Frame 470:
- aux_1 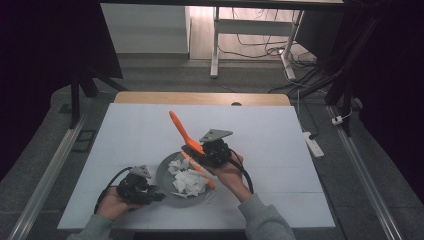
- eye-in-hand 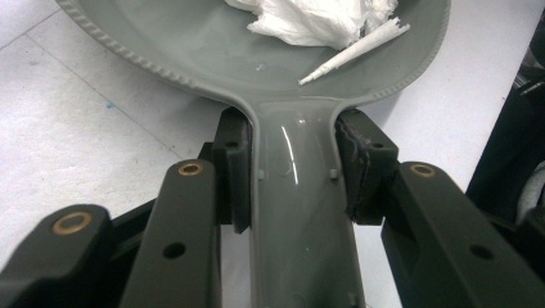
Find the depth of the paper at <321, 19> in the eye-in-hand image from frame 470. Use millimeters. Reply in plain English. The distance from the camera to the paper at <321, 19> in the eye-in-hand image from frame 470 comes out to 125 millimeters.
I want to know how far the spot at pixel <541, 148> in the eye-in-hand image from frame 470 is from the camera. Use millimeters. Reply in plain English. The z-distance from the camera to the spot at pixel <541, 148> in the eye-in-hand image from frame 470 is 283 millimeters.
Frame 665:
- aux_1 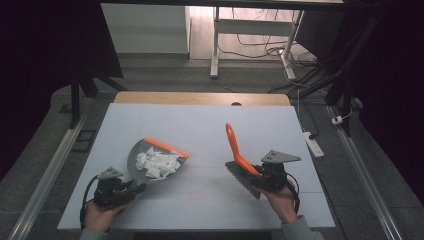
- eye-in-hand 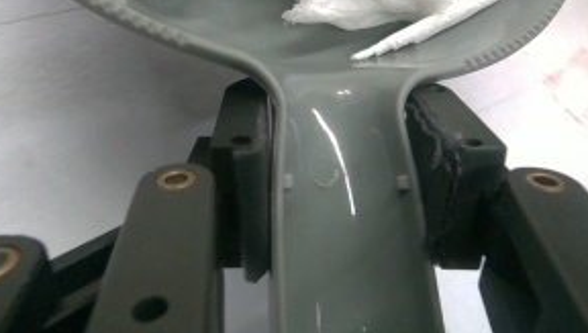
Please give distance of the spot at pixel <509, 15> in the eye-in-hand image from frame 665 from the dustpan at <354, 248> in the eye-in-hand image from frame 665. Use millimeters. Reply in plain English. The direct distance between the spot at pixel <509, 15> in the eye-in-hand image from frame 665 and the dustpan at <354, 248> in the eye-in-hand image from frame 665 works out to 78 millimeters.
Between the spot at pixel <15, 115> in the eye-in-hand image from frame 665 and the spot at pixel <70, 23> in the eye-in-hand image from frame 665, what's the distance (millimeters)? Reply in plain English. As the crow flies, the spot at pixel <15, 115> in the eye-in-hand image from frame 665 to the spot at pixel <70, 23> in the eye-in-hand image from frame 665 is 38 millimeters.
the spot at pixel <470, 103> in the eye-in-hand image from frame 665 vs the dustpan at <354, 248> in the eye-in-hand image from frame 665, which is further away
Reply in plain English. Of the spot at pixel <470, 103> in the eye-in-hand image from frame 665 and the dustpan at <354, 248> in the eye-in-hand image from frame 665, the camera is farther from the spot at pixel <470, 103> in the eye-in-hand image from frame 665.
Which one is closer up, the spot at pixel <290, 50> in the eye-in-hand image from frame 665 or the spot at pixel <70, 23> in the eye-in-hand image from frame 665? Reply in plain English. Between the spot at pixel <70, 23> in the eye-in-hand image from frame 665 and the spot at pixel <290, 50> in the eye-in-hand image from frame 665, the nearer to the camera turns out to be the spot at pixel <290, 50> in the eye-in-hand image from frame 665.
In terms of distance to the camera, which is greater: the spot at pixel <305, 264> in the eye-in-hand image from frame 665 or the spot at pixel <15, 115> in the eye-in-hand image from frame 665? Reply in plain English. Of the spot at pixel <305, 264> in the eye-in-hand image from frame 665 and the spot at pixel <15, 115> in the eye-in-hand image from frame 665, the more distant from the viewpoint is the spot at pixel <15, 115> in the eye-in-hand image from frame 665.
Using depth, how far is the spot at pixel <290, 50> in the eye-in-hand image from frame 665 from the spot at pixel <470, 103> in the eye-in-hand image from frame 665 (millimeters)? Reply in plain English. The segment joining the spot at pixel <290, 50> in the eye-in-hand image from frame 665 and the spot at pixel <470, 103> in the eye-in-hand image from frame 665 has a length of 100 millimeters.
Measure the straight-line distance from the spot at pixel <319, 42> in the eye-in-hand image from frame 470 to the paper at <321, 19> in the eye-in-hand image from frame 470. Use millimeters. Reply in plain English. The spot at pixel <319, 42> in the eye-in-hand image from frame 470 and the paper at <321, 19> in the eye-in-hand image from frame 470 are 10 millimeters apart.
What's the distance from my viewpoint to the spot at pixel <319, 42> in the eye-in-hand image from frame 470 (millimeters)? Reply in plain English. The spot at pixel <319, 42> in the eye-in-hand image from frame 470 sits 132 millimeters from the camera.
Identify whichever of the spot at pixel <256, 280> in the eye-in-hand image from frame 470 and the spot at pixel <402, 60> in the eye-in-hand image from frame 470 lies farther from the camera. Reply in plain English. Seen from the camera, of the spot at pixel <256, 280> in the eye-in-hand image from frame 470 and the spot at pixel <402, 60> in the eye-in-hand image from frame 470 the further one is the spot at pixel <402, 60> in the eye-in-hand image from frame 470.
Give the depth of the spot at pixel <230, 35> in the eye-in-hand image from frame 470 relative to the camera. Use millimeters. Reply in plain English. The camera is separated from the spot at pixel <230, 35> in the eye-in-hand image from frame 470 by 125 millimeters.
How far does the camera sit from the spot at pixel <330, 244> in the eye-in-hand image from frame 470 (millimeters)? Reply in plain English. The camera is separated from the spot at pixel <330, 244> in the eye-in-hand image from frame 470 by 84 millimeters.
